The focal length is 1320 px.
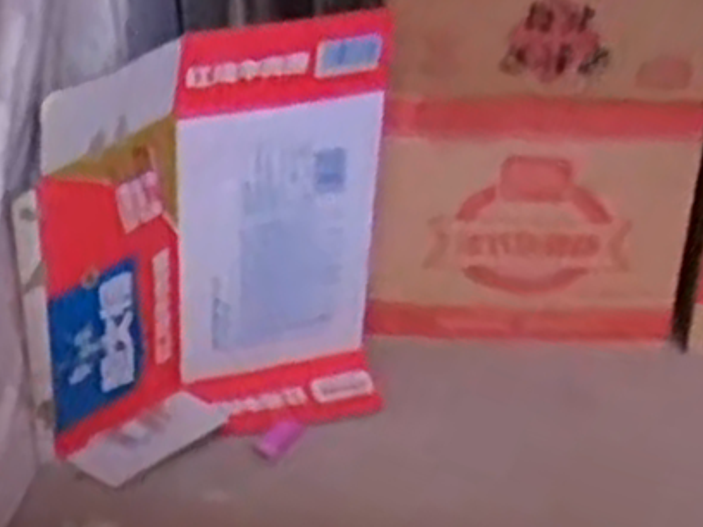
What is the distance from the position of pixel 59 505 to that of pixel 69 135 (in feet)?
1.430

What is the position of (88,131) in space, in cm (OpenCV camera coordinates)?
(-30.2, -15.2, 150.8)

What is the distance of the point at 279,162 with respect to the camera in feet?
5.461

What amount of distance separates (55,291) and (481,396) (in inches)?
25.48

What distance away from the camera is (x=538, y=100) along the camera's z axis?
6.104 feet

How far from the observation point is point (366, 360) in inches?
73.86

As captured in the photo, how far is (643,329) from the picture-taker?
1.971 m

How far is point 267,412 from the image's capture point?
1796 millimetres

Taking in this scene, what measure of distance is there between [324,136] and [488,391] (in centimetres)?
46.7

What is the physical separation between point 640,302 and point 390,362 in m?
0.364

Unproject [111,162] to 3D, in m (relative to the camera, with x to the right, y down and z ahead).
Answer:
(-0.281, -0.118, 1.538)

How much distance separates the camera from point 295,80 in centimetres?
159.8

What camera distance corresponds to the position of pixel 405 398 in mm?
1869

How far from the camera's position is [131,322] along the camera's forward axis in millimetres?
1668

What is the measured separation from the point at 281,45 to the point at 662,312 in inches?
28.28

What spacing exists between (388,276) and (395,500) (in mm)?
372

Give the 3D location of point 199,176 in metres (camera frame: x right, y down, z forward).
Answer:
(-0.188, -0.106, 1.619)

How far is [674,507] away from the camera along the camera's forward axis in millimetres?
1702
